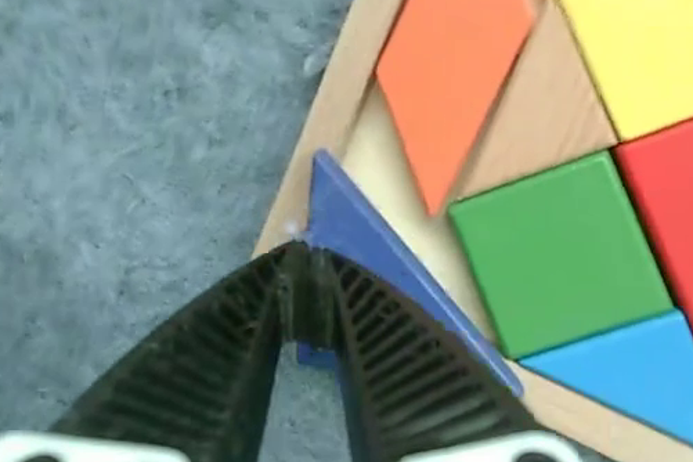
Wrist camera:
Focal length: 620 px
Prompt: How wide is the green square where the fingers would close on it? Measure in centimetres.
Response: 3.4 centimetres

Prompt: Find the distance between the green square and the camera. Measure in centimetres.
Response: 12.7 centimetres

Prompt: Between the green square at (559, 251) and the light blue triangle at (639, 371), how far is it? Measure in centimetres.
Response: 2.8 centimetres

